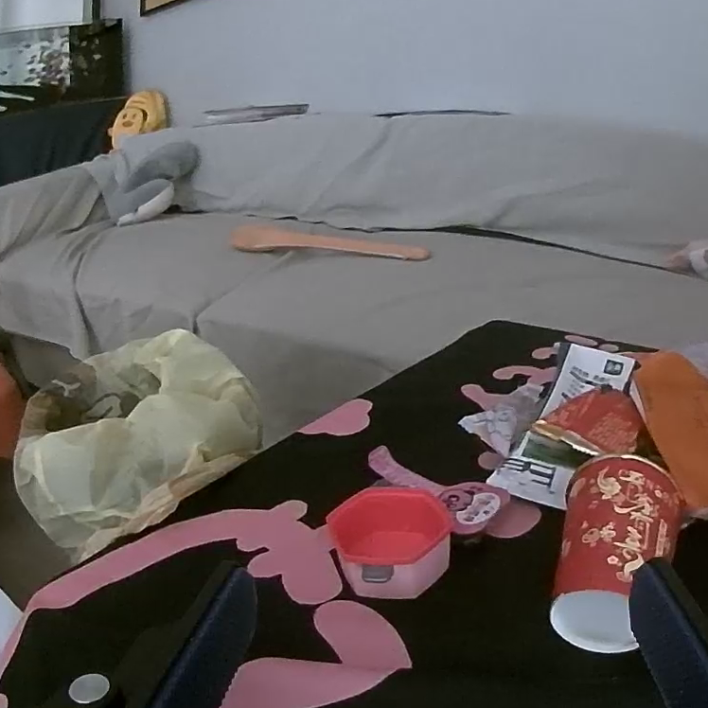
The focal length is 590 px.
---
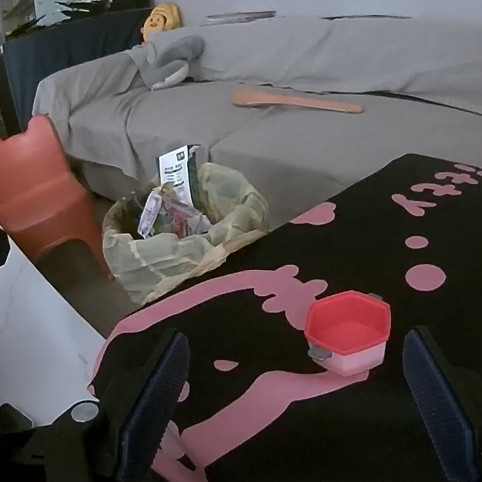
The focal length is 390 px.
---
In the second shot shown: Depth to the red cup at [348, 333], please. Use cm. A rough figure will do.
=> About 29 centimetres.
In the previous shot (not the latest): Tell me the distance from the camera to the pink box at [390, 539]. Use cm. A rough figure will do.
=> About 33 centimetres.
